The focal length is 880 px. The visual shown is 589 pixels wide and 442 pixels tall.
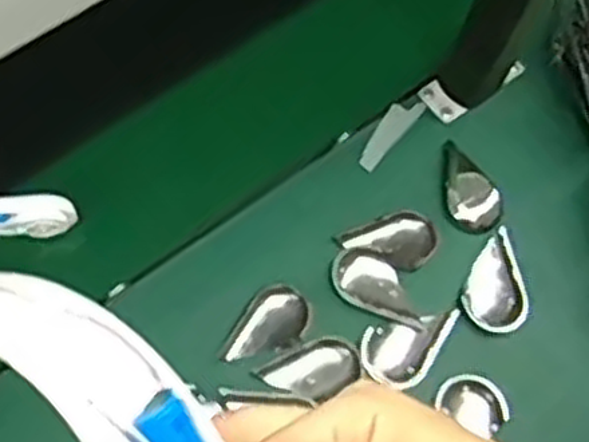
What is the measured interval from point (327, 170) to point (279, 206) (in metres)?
0.06

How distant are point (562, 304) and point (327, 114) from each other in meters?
0.27

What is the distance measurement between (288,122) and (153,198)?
15.4 centimetres

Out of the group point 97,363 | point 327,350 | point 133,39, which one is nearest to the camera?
point 97,363

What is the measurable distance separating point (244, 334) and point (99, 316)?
1.356ft

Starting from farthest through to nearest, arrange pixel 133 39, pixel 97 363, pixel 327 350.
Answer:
pixel 133 39 > pixel 327 350 > pixel 97 363

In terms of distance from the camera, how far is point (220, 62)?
823 millimetres

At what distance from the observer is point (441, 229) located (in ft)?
2.56

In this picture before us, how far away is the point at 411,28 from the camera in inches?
31.02

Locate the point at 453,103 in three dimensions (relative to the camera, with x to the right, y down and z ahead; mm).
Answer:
(145, -109, 830)

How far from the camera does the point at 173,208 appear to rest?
878 millimetres

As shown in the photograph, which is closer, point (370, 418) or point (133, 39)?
point (370, 418)

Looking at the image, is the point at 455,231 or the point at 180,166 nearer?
the point at 455,231

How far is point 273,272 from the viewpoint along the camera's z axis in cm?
74.6

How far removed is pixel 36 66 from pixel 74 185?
12.2 cm

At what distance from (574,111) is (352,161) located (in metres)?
0.21

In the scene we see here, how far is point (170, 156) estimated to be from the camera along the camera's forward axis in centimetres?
86.2

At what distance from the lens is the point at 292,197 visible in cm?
77.6

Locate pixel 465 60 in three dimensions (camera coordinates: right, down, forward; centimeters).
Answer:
(15.2, -14.5, 80.3)

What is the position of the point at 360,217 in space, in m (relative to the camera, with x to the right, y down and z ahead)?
(0.055, -0.004, 0.772)

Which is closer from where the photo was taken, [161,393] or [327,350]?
[161,393]

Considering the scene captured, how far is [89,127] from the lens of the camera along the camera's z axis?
2.706 ft

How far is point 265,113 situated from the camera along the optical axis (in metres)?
0.85
